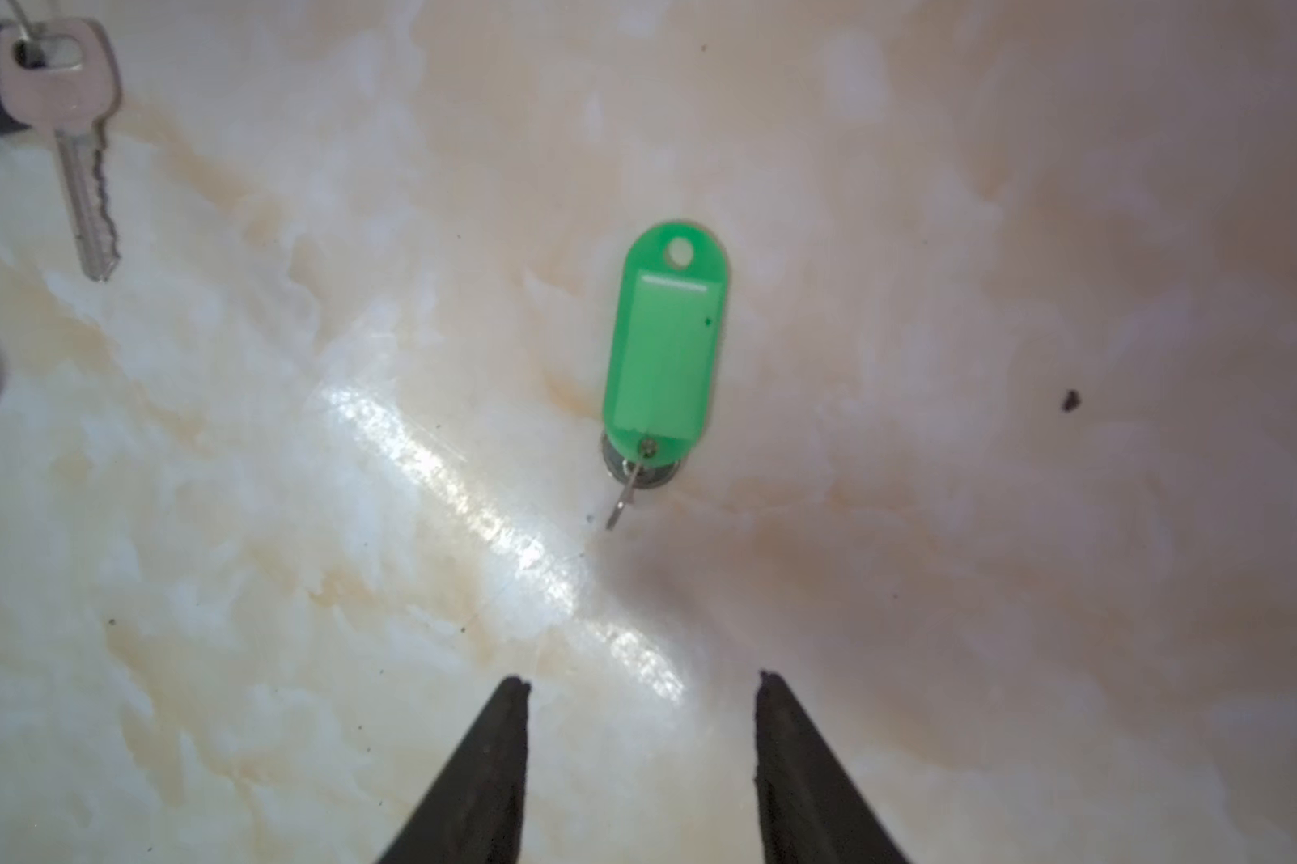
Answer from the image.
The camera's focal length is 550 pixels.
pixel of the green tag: column 665, row 339
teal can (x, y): Not found
